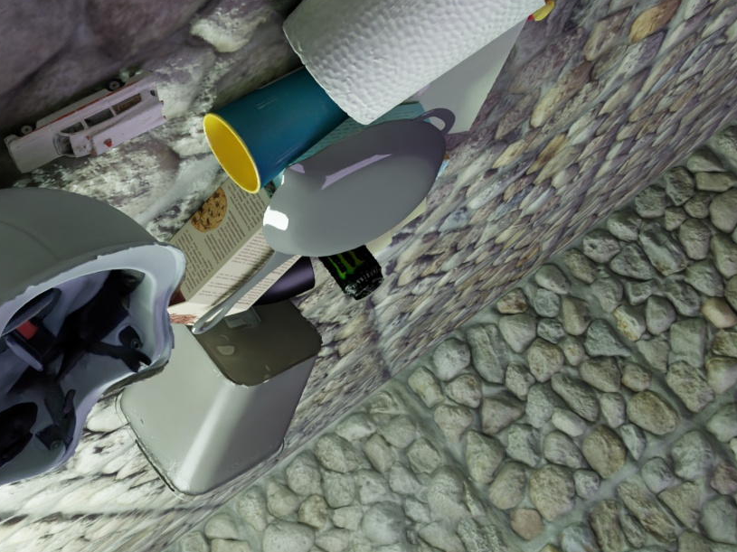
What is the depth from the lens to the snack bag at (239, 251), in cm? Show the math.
Opposite edges: (230, 181), (230, 313)
Real span across the line of sight ≈ 13.9 cm
Apparent span = 313 − 181 = 132 px
Focal length ≈ 830 px
Depth = focal length × real span / apparent span = 830 × 13.9 / 132 = 87.4 cm
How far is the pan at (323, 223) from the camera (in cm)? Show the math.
Opposite edges: (192, 332), (453, 114)
Real span across the line of sight ≈ 32.9 cm
Apparent span = √((453 − 192)² + (332 − 114)²) = 340 px
Depth = focal length × real span / apparent span = 830 × 32.9 / 340 = 80.3 cm
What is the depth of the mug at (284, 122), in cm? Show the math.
Opposite edges: (220, 163), (318, 83)
Real span across the line of sight ≈ 11.0 cm
Apparent span = √((318 − 220)² + (163 − 83)²) = 127 px
Depth = focal length × real span / apparent span = 830 × 11.0 / 127 = 71.9 cm
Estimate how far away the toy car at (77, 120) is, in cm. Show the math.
Opposite edges: (14, 164), (158, 91)
Real span across the line of sight ≈ 11.3 cm
Apparent span = √((158 − 14)² + (164 − 91)²) = 161 px
Depth = focal length × real span / apparent span = 830 × 11.3 / 161 = 58.3 cm
